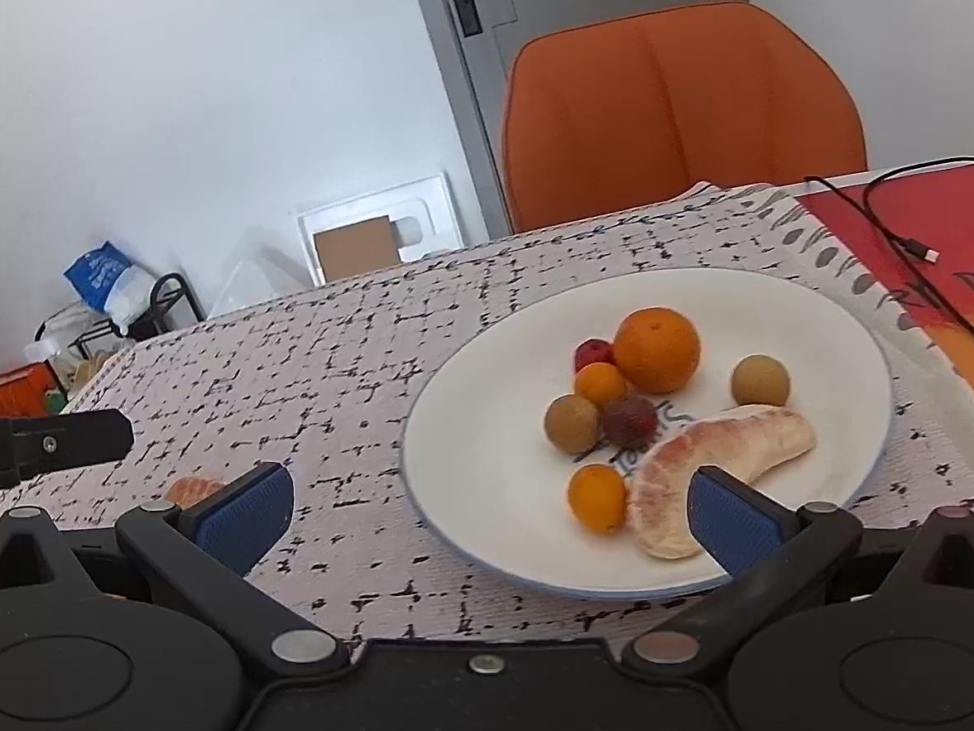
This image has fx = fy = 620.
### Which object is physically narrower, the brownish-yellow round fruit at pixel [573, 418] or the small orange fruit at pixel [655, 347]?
The brownish-yellow round fruit

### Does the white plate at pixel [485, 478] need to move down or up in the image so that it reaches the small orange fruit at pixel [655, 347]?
Up

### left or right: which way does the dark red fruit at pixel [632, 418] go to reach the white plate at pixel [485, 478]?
Left

